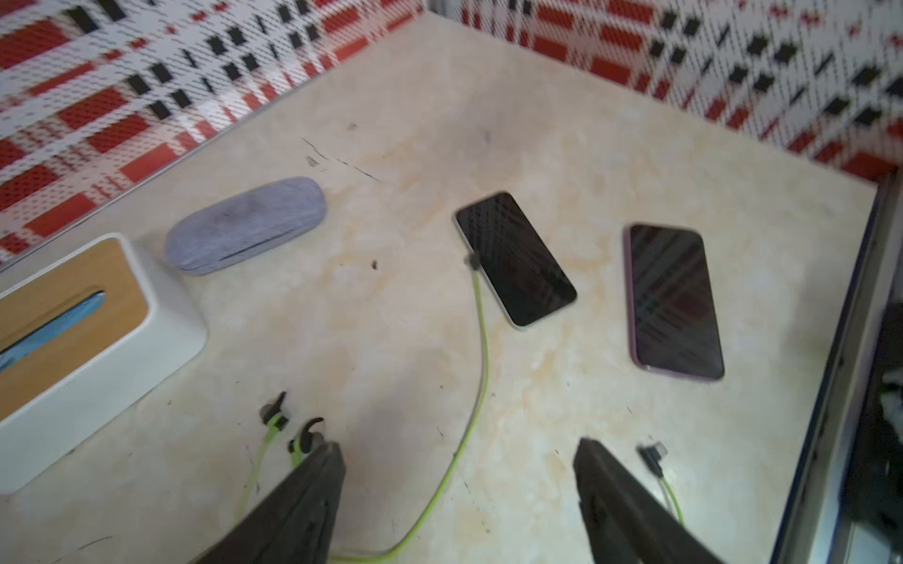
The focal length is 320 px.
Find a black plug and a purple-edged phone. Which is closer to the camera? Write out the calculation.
Black plug: at (653, 453), depth ≈ 23.9 cm
Purple-edged phone: at (675, 339), depth ≈ 27.4 cm
Depths: 23.9 < 27.4
Answer: black plug
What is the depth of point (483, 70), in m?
0.498
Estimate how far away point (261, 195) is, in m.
0.342
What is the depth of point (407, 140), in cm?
42.9
